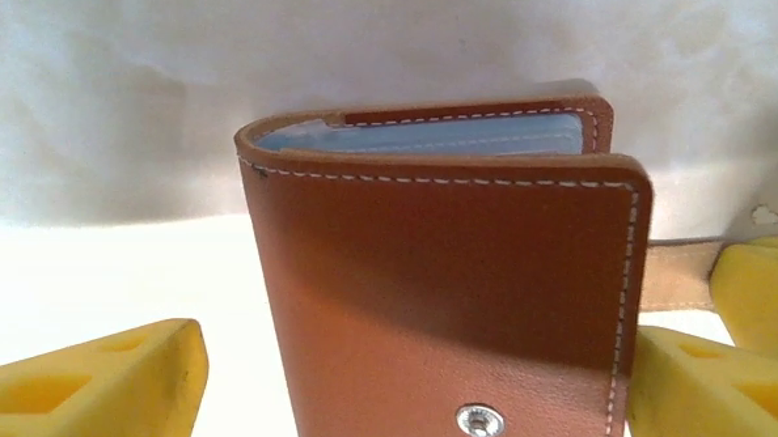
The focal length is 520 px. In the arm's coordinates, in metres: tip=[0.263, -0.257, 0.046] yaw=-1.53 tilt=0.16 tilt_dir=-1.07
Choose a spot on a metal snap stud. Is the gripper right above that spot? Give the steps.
Metal snap stud: at (478, 420)
Spot straight below the gripper: (412, 348)
Error right in the picture: about 0.010 m
Error up in the picture: about -0.008 m
Picture right, in the arm's axes = (cos(yaw), sin(yaw)) = (cos(-1.53), sin(-1.53)) = (0.041, -0.999)
Picture up, in the arm's axes = (-sin(yaw), cos(yaw)) = (0.999, 0.041)
Move = error right * picture right + error up * picture up = 0.010 * (0.041, -0.999) + (-0.008) * (0.999, 0.041) = (-0.008, -0.010) m
Goal = tip + move = (0.263, -0.257) + (-0.008, -0.010) = (0.255, -0.267) m
Length of the move = sqrt((-0.008)^2 + (-0.010)^2) = 0.013 m
Lined up (within 0.02 m)? 0.013 < 0.02, so yes
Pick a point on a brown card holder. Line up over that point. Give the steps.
Brown card holder: at (452, 254)
Spot straight below the gripper: (412, 348)
Error right in the picture: about 0.005 m
Error up in the picture: about 0.025 m
Picture right, in the arm's axes = (cos(yaw), sin(yaw)) = (cos(-1.53), sin(-1.53)) = (0.041, -0.999)
Picture up, in the arm's axes = (-sin(yaw), cos(yaw)) = (0.999, 0.041)
Move = error right * picture right + error up * picture up = 0.005 * (0.041, -0.999) + 0.025 * (0.999, 0.041) = (0.025, -0.004) m
Goal = tip + move = (0.263, -0.257) + (0.025, -0.004) = (0.288, -0.261) m
Length of the move = sqrt(0.025^2 + (-0.004)^2) = 0.025 m
Lined up already (within 0.02 m)? 0.025 >= 0.02, so no
